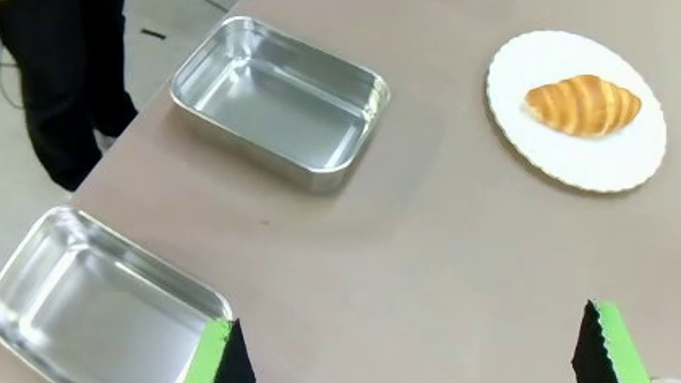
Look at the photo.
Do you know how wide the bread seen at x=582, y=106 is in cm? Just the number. 6.8
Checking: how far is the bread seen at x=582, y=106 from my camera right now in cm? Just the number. 59.9
